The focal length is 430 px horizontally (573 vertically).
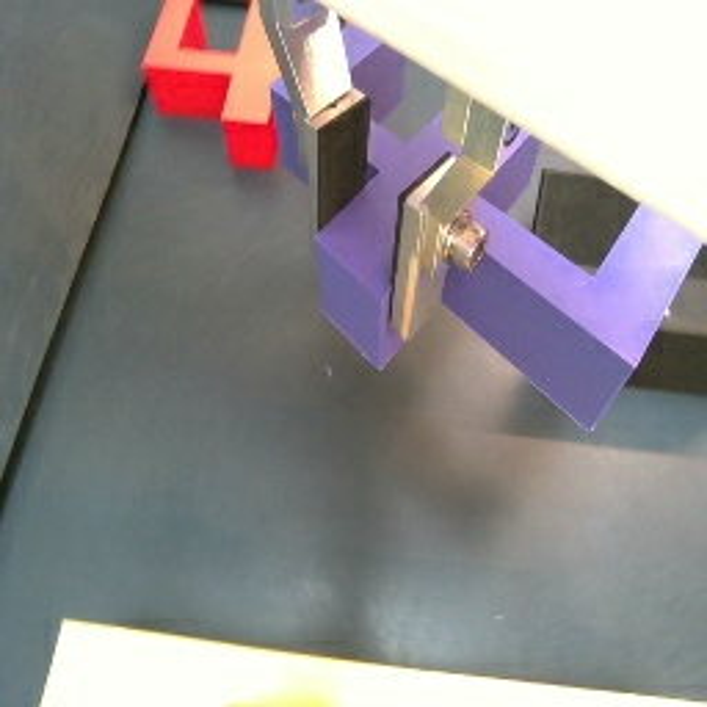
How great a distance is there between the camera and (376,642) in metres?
0.199

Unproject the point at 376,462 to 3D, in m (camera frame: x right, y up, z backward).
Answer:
(0.017, -0.042, -0.228)

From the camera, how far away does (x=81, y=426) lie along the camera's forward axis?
0.762 feet

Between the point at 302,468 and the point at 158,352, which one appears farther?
the point at 158,352

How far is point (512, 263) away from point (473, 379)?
10.6 cm

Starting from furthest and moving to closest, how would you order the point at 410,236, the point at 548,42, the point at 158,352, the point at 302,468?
the point at 158,352 → the point at 302,468 → the point at 410,236 → the point at 548,42

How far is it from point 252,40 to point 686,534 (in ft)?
1.130

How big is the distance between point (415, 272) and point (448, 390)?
0.405 ft

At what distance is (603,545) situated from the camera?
21.6 cm

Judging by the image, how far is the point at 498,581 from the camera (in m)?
0.209

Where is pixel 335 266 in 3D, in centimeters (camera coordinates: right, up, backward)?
(-0.3, 2.4, -15.6)

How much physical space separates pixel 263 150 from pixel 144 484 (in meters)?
0.174

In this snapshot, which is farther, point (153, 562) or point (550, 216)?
point (550, 216)

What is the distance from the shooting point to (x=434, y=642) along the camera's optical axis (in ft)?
0.654

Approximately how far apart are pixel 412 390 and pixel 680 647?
15.4 centimetres

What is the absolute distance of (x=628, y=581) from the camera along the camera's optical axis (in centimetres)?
21.0

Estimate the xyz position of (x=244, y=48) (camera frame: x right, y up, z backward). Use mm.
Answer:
(-70, 160, -297)

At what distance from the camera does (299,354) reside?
249mm

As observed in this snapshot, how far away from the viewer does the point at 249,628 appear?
0.200 meters

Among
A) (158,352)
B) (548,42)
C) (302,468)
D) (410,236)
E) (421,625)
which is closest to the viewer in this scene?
(548,42)

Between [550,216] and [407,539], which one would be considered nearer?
[407,539]

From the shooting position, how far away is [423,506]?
221 mm

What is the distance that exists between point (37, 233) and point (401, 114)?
0.244 metres
